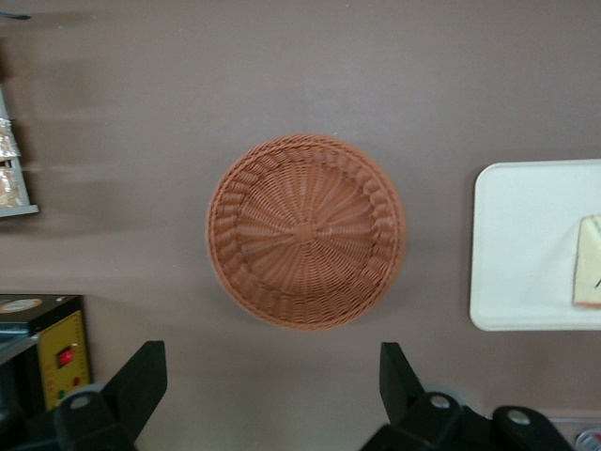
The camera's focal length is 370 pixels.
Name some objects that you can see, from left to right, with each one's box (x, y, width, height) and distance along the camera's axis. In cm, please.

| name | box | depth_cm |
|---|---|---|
| gray rack | [0, 88, 39, 130] | 58.0 |
| brown wicker basket | [207, 134, 199, 197] | 57.8 |
| white tray | [470, 160, 131, 171] | 55.8 |

